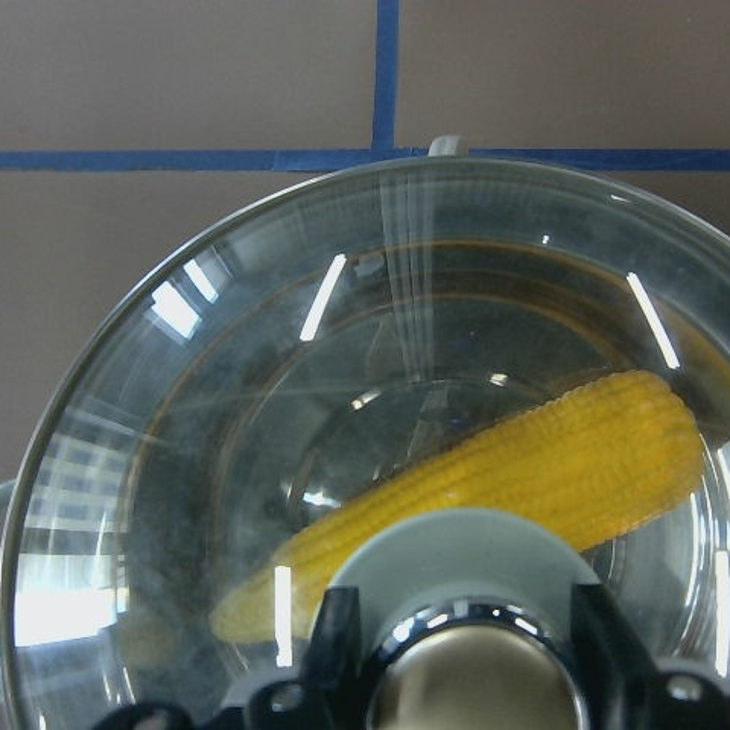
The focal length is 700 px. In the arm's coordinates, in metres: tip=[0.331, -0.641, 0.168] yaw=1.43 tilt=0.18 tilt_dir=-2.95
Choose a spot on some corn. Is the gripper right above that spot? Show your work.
Corn: pixel (595, 463)
Where the gripper would land: (464, 624)
Offset right in the picture ≈ 0.043 m
Offset up in the picture ≈ 0.031 m
Picture right, in the arm's axes = (cos(yaw), sin(yaw)) = (cos(1.43), sin(1.43)) = (0.140, 0.990)
Picture up, in the arm's axes = (-sin(yaw), cos(yaw)) = (-0.990, 0.140)
Move = offset right * picture right + offset up * picture up = 0.043 * (0.140, 0.990) + 0.031 * (-0.990, 0.140) = (-0.025, 0.047) m
Goal = tip + move = (0.331, -0.641) + (-0.025, 0.047) = (0.306, -0.594) m
Length of the move = sqrt((-0.025)^2 + 0.047^2) = 0.053 m
Lined up (within 0.02 m)? 0.053 >= 0.02, so no
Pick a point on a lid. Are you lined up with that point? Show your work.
Lid: pixel (379, 311)
Where the gripper would land: (464, 624)
Offset right in the picture ≈ -0.027 m
Offset up in the picture ≈ 0.085 m
Picture right, in the arm's axes = (cos(yaw), sin(yaw)) = (cos(1.43), sin(1.43)) = (0.140, 0.990)
Picture up, in the arm's axes = (-sin(yaw), cos(yaw)) = (-0.990, 0.140)
Move = offset right * picture right + offset up * picture up = -0.027 * (0.140, 0.990) + 0.085 * (-0.990, 0.140) = (-0.088, -0.015) m
Goal = tip + move = (0.331, -0.641) + (-0.088, -0.015) = (0.243, -0.656) m
Length of the move = sqrt((-0.088)^2 + (-0.015)^2) = 0.089 m
Lined up (within 0.02 m)? 0.089 >= 0.02, so no
